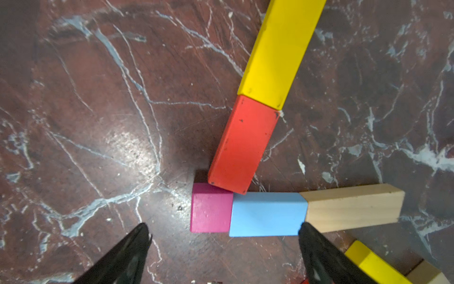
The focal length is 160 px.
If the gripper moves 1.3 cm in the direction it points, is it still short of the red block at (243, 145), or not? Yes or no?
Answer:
yes
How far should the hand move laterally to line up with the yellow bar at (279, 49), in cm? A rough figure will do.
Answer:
That's 3 cm right.
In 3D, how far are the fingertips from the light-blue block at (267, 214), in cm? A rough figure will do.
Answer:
4 cm.
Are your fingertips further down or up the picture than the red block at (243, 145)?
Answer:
In the picture, the fingertips appear further down.
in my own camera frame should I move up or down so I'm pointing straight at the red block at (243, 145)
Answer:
Needs to go up.
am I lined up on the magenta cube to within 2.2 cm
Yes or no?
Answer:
yes
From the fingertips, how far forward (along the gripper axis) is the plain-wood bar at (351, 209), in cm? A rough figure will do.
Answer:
About 3 cm.
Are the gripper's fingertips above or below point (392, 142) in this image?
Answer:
In the image, the gripper's fingertips are below point (392, 142).
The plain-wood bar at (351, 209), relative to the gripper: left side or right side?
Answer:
Pretty sure it's right.
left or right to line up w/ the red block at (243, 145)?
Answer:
Right.
